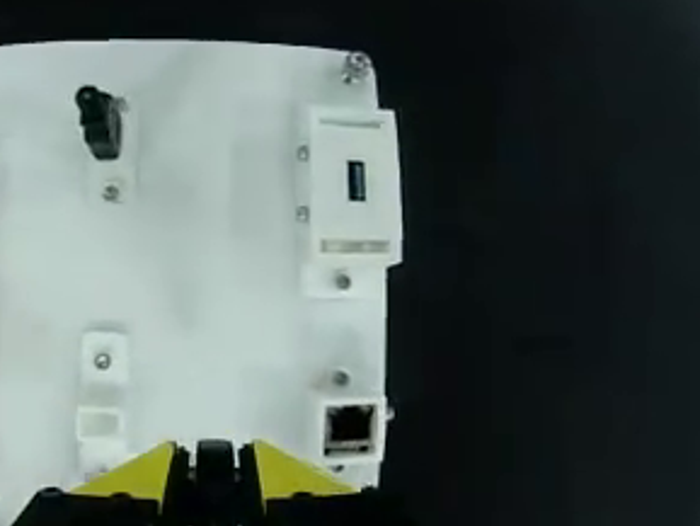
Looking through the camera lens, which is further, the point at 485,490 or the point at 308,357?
the point at 485,490

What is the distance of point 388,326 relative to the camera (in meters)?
0.183

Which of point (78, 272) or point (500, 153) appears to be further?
point (500, 153)

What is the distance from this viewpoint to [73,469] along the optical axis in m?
0.138

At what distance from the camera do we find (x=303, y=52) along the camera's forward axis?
17.7cm

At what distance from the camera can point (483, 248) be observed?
7.80 inches

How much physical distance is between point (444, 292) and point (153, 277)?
0.105m

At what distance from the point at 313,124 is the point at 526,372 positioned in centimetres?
12.9

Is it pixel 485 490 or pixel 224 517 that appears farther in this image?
pixel 485 490

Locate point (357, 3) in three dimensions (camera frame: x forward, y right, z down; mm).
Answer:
(194, 7, -107)

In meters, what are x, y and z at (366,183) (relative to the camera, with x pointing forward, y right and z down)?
(0.154, 0.005, -0.024)

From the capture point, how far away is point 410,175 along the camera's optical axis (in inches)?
7.56

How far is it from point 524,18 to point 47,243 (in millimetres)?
228

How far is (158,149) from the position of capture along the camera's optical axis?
158 millimetres

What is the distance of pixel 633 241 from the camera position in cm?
22.5

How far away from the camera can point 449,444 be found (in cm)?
18.6

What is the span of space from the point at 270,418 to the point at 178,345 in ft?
0.123

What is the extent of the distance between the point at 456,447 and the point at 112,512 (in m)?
0.147

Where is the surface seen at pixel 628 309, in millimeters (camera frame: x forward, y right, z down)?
(221, 136, 21)

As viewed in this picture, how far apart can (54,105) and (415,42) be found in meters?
0.144

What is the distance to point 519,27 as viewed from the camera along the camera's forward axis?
21.7 cm

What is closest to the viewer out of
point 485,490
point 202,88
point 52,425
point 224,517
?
point 224,517

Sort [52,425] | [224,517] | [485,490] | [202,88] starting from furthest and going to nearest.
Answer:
[485,490], [202,88], [52,425], [224,517]
